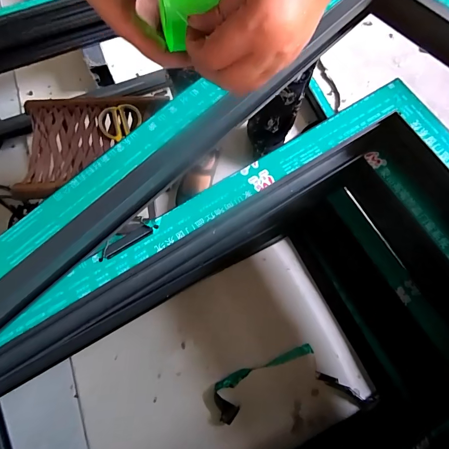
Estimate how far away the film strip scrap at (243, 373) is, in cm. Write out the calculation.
Edge pixels: (219, 419), (308, 344)
Real size ≈ 28.5 cm
Size in pixels = √((308 - 219)² + (419 - 344)²) = 116 px
Focal length ≈ 330 px
Depth = focal length · real size / size in pixels = 330 · 28.5 / 116 = 81.1 cm
